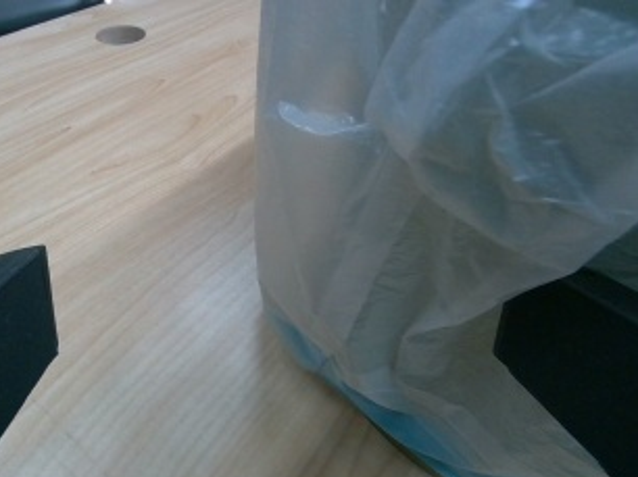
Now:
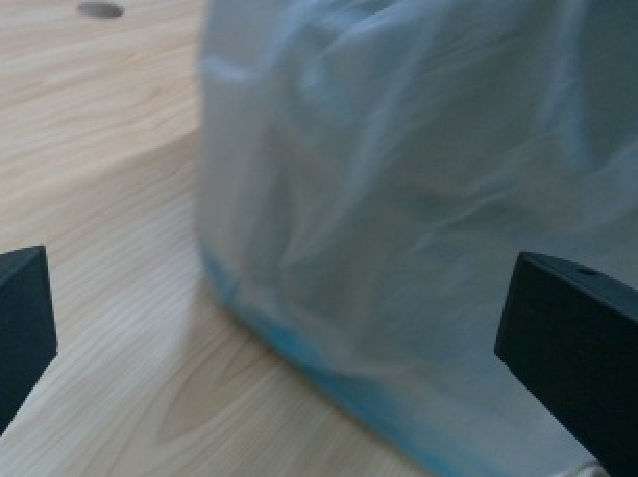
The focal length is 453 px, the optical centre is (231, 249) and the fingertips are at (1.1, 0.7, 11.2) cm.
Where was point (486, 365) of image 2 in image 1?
out of view
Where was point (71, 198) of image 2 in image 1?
[118, 271]
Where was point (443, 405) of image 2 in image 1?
out of view
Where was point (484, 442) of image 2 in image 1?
out of view
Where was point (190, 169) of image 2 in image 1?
[250, 214]
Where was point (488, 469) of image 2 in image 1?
out of view
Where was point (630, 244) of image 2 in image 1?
out of view
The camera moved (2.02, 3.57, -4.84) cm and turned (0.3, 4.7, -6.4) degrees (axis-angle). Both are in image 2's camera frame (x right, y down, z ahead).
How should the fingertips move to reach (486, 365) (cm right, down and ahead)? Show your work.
Match in image 1: out of view, so can't triangulate
Depth by eye ≈ 16.2 cm
Right of the camera = (x − centre x) × depth ÷ focal length = (486 − 231) × 16.2 ÷ 453 = 9.1 cm
Down from the camera = (y − centre y) × depth ÷ focal length = (365 − 249) × 16.2 ÷ 453 = 4.1 cm
From the fingertips = (right, down, depth) − fingertips = (9.1, 4.1, 16.2) − (1.1, 0.7, 11.2) = (8.0, 3.4, 5.0) cm
Would the fingertips close on that exact spot? no
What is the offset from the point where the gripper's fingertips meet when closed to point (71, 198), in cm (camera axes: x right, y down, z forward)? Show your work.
Match in image 1: (118, 271)
Lens distortion: small
Without the rotation = (118, 271) rotated by (-0.3, -4.7, 6.4) degrees = (76, 259)
Parallax in y = 259 − 198 = 61 px
Pixels from centre = 259 − 249 = 10 px
Depth = (focal length × move down − pixels from centre × move ahead) ÷ parallax = (453 × 3.57 − 10 × (-4.84)) ÷ 61 = (1617.21 − (-48.4)) ÷ 61 = 1665.61 ÷ 61 = 27.3 cm
Right of the camera = (x − centre x) × depth ÷ focal length = (71 − 231) × 27.3 ÷ 453 = -9.6 cm
Down from the camera = (y − centre y) × depth ÷ focal length = (198 − 249) × 27.3 ÷ 453 = -3.1 cm
From the fingertips = (right, down, depth) − fingertips = (-9.6, -3.1, 27.3) − (1.1, 0.7, 11.2) = (-10.7, -3.8, 16.1) cm
Would the fingertips close on that exact spot? no
